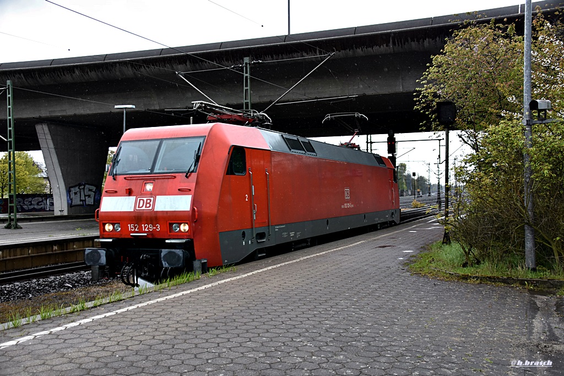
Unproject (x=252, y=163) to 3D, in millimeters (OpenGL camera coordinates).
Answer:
(-645, 537, -11883)

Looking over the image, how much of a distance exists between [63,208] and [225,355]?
34.4m

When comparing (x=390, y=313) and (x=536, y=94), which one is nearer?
(x=390, y=313)

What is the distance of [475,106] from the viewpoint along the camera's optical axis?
14.9 m

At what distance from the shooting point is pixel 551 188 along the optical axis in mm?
9539

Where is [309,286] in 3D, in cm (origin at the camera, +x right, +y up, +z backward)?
(45, -163, -900)

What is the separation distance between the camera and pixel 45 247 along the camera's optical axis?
1566 cm

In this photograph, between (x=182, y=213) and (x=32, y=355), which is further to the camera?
(x=182, y=213)

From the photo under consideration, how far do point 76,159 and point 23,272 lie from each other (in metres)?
24.3

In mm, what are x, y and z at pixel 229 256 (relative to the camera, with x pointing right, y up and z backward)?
(-1050, -1369, -10836)

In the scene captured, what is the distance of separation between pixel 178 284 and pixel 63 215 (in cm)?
2985

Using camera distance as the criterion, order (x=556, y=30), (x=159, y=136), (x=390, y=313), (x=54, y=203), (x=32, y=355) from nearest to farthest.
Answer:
(x=32, y=355)
(x=390, y=313)
(x=159, y=136)
(x=556, y=30)
(x=54, y=203)

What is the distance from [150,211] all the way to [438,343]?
20.5 feet

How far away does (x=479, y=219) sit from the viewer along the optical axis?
405 inches

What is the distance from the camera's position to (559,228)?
367 inches

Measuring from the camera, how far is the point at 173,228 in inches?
394

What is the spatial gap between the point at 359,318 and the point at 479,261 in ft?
15.1

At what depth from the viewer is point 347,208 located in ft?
61.0

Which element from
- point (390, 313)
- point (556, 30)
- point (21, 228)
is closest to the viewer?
point (390, 313)

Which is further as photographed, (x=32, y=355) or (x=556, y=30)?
(x=556, y=30)

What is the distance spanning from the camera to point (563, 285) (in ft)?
28.0

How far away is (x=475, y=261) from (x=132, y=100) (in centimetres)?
2431

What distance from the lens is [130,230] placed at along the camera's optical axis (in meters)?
10.4
